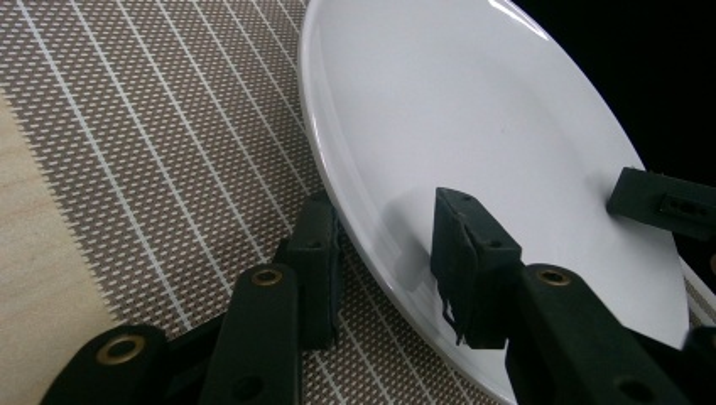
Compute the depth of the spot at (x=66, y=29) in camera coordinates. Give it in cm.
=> 10.8 centimetres
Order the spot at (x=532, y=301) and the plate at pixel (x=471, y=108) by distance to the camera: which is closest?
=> the spot at (x=532, y=301)
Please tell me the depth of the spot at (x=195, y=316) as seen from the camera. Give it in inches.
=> 3.7 inches
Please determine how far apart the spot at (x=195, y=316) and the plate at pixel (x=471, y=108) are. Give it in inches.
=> 5.6 inches
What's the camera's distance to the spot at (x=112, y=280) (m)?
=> 0.088 metres
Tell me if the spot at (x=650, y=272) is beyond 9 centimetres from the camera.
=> yes
